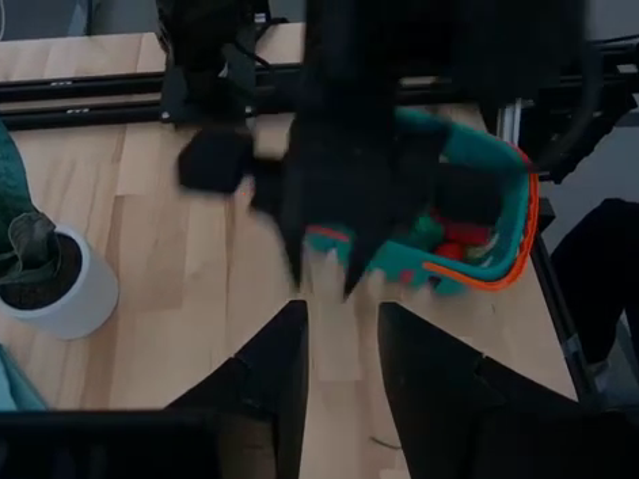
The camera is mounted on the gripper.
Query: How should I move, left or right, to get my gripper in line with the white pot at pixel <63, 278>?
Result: left
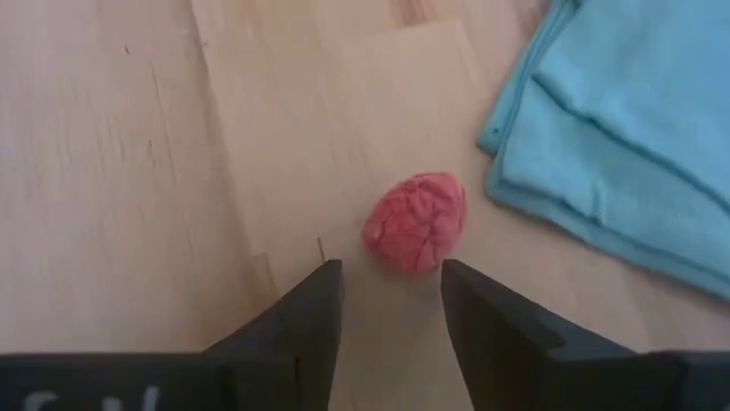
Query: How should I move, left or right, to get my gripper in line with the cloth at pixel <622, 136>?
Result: right
